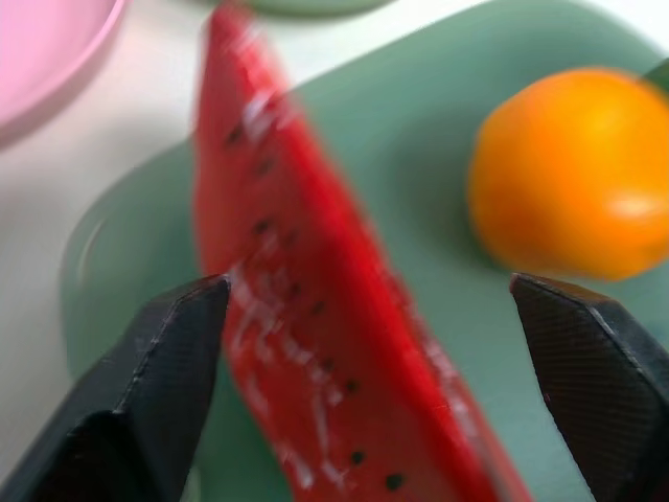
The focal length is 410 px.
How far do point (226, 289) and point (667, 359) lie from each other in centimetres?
8.6

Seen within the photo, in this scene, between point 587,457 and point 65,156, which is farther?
point 65,156

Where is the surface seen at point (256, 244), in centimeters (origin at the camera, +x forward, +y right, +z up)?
(10.7, -2.0, 0.2)

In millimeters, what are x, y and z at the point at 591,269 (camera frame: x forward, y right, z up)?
(137, 86, -6)

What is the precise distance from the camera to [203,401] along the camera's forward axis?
81mm

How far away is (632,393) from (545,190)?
0.083m

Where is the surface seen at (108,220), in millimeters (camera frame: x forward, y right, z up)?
(163, -90, 13)

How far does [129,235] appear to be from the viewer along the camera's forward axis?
0.161m

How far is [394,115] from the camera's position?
0.198 metres

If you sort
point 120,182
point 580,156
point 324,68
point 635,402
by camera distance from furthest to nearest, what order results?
point 324,68, point 120,182, point 580,156, point 635,402

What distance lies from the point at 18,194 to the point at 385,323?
0.545ft

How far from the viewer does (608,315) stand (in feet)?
0.228

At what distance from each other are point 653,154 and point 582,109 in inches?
1.06

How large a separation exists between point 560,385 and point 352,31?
7.90 inches

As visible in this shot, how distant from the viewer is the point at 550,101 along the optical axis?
0.456 ft

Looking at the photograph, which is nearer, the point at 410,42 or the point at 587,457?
the point at 587,457

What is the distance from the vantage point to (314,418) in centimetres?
10.6

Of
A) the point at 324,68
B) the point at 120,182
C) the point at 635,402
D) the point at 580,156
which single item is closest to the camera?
the point at 635,402

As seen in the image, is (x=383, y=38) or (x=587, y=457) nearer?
(x=587, y=457)

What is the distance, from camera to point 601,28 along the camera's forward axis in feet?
0.788

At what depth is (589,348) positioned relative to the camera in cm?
7.1

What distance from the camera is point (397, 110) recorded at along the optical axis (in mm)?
200

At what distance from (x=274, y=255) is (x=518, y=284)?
5.9 cm
